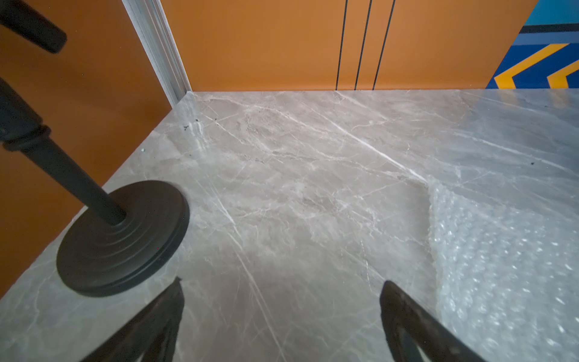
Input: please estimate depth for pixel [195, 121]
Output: Roughly 34 centimetres.
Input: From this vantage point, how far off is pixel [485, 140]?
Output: Roughly 27 centimetres.
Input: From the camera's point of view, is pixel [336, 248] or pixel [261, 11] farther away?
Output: Pixel [261, 11].
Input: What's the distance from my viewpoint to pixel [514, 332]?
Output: Roughly 14 centimetres.
